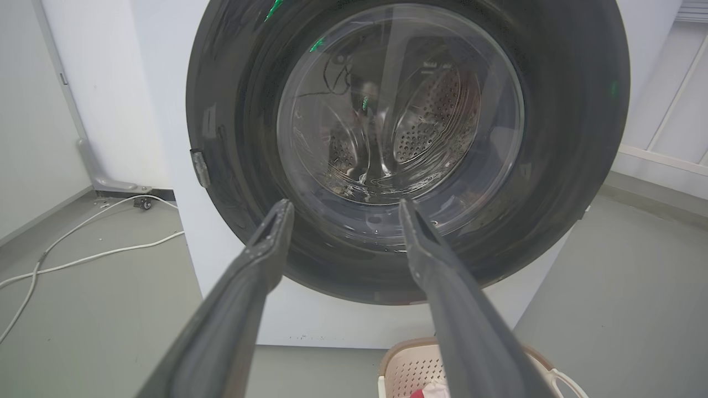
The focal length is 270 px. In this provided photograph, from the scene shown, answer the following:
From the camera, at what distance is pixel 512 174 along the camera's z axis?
0.357 metres

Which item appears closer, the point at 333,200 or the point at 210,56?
the point at 210,56

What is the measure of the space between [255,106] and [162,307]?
2.109 ft

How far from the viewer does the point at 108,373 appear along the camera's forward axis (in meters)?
0.521

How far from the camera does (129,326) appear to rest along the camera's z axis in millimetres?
618

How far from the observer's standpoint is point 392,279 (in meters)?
0.424

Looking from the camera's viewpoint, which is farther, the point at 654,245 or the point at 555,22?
the point at 654,245

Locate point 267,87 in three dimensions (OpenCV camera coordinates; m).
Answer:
(-0.101, -0.122, 0.315)

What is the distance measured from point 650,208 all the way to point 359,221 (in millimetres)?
1502

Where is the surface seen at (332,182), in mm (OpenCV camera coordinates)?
(-33, -12, 420)

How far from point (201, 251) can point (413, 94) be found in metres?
0.405

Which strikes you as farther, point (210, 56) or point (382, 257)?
point (382, 257)

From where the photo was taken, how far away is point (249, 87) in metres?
0.303

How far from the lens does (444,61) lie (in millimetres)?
326

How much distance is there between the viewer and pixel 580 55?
0.271 m

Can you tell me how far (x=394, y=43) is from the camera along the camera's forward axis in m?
0.315

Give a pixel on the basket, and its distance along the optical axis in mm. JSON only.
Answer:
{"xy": [409, 370], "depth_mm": 498}

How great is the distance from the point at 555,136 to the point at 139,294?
0.959 meters
